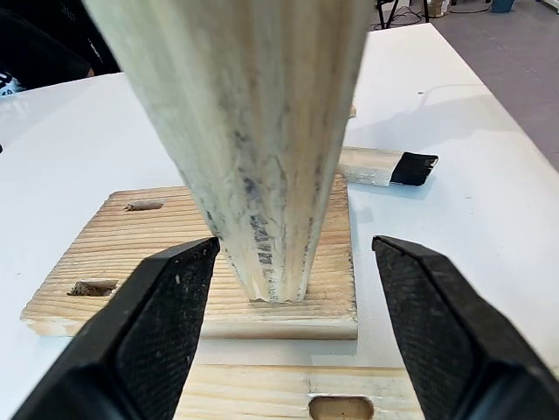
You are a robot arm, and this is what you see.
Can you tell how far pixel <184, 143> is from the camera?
about 64 millimetres
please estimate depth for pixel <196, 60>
about 52 millimetres
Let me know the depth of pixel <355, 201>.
about 235 millimetres
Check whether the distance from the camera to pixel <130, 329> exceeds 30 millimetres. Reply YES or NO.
YES
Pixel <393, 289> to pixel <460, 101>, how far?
about 339 millimetres
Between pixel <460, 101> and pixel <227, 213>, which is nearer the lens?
pixel <227, 213>
